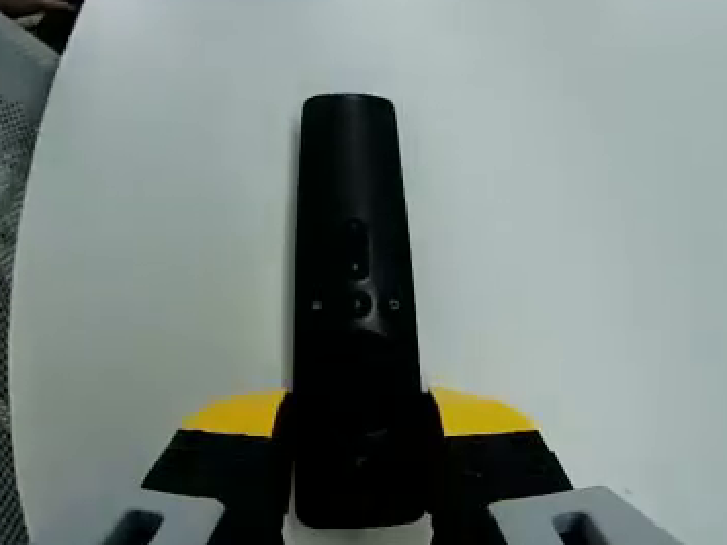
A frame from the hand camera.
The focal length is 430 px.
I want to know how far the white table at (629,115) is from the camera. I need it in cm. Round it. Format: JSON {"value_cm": 17}
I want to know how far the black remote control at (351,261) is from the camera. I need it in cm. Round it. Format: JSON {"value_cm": 13}
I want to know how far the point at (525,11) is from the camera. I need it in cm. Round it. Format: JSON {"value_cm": 20}
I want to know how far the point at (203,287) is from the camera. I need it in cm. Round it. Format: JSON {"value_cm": 15}
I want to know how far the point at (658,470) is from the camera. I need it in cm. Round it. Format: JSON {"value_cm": 12}
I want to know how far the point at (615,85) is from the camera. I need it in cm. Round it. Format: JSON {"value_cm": 17}
